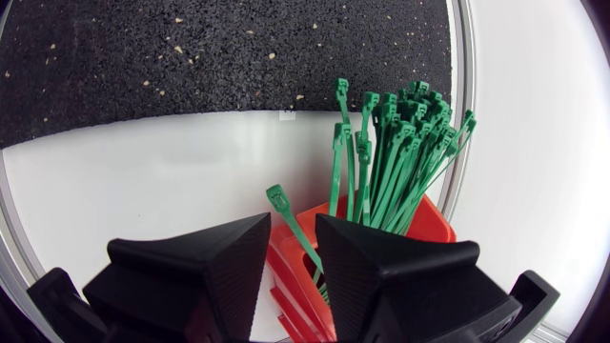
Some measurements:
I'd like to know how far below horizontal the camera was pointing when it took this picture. 52 degrees.
